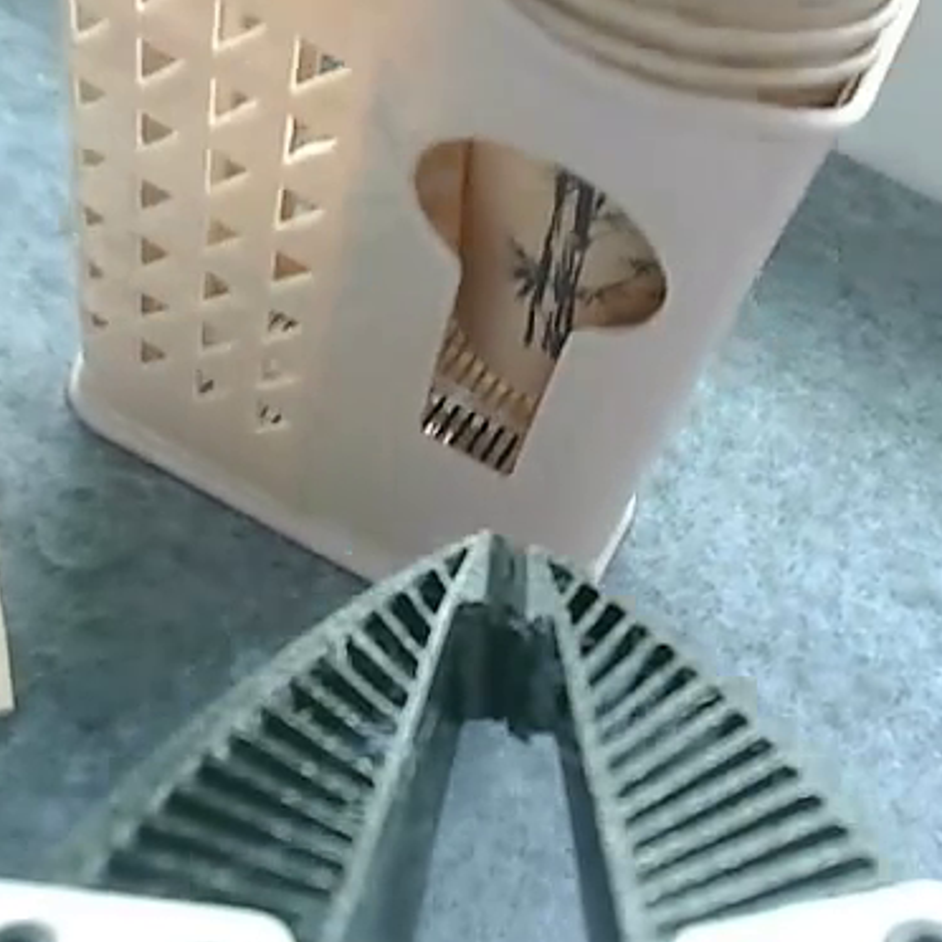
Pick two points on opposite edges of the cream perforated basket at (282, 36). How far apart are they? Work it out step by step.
True size ≈ 13.2 cm
Opposite edges: (63, 0), (725, 325)
Size in pixels = sqrt((725 - 63)^2 + (325 - 0)^2) = 737 px
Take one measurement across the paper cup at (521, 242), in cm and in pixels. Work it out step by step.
True size ≈ 3.6 cm
Opposite edges: (469, 172), (585, 329)
Size in pixels = sqrt((585 - 469)^2 + (329 - 172)^2) = 195 px
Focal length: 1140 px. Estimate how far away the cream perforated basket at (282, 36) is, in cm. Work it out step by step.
Distance from the camera = focal length * true size / size in pixels = 1140 * 13.2 / 737 = 20.4 cm
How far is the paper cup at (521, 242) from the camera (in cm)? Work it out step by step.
Distance from the camera = focal length * true size / size in pixels = 1140 * 3.6 / 195 = 21.0 cm
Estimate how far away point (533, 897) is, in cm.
23.7
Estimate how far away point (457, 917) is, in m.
0.230
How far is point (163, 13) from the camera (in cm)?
19.8
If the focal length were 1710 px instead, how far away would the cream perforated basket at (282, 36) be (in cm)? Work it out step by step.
Distance from the camera = focal length * true size / size in pixels = 1710 * 13.2 / 737 = 30.6 cm
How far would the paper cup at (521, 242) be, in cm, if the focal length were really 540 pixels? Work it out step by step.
Distance from the camera = focal length * true size / size in pixels = 540 * 3.6 / 195 = 10.0 cm
